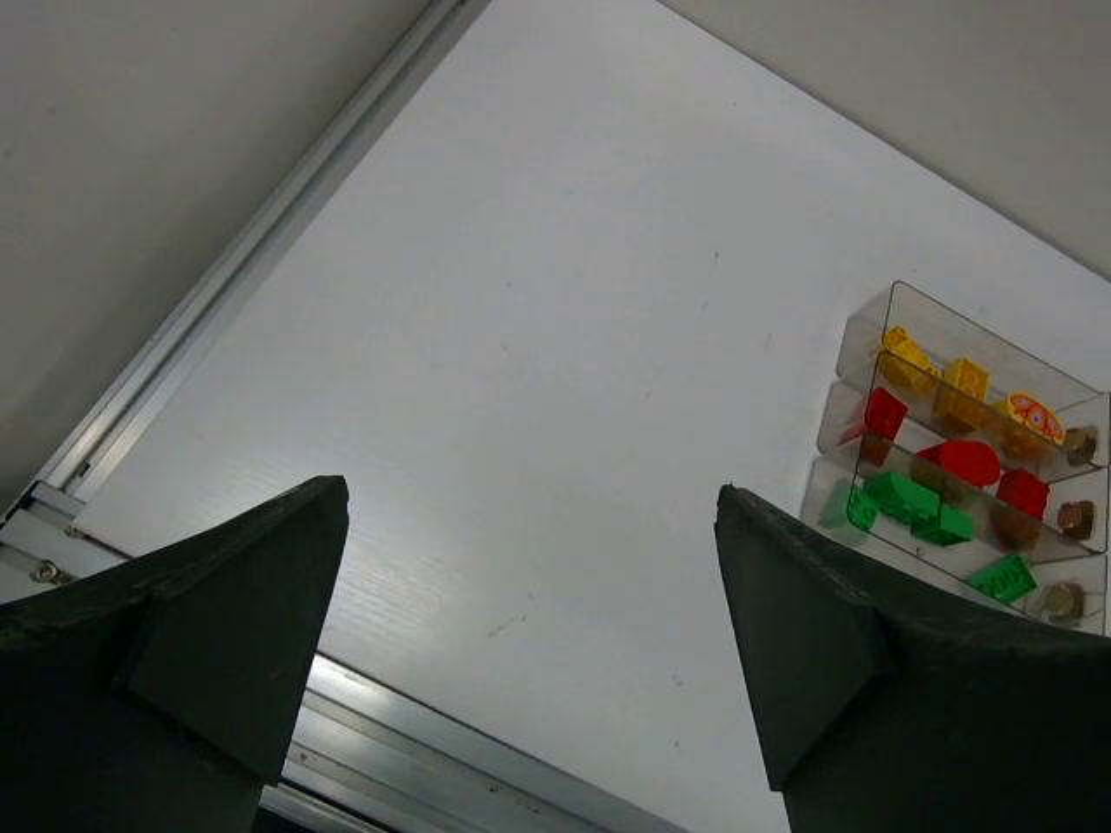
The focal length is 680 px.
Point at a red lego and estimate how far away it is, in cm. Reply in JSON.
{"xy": [1019, 490], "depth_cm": 58.4}
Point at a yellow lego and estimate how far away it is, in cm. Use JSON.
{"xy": [959, 406], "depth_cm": 58.7}
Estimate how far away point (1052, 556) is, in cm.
55.8
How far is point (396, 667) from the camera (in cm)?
42.4
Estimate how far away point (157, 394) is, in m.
0.443
